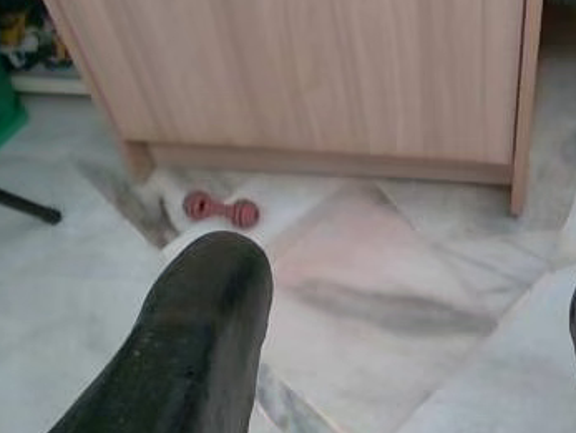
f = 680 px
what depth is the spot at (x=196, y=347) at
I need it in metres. 0.072 m.
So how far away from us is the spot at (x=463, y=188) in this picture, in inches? 36.5 in.
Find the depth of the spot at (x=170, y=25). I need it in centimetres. 83.0 cm.
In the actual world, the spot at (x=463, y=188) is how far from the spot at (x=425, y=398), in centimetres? 34.1 cm.
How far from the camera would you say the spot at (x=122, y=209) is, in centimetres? 101.7 cm.
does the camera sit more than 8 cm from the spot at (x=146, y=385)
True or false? False.
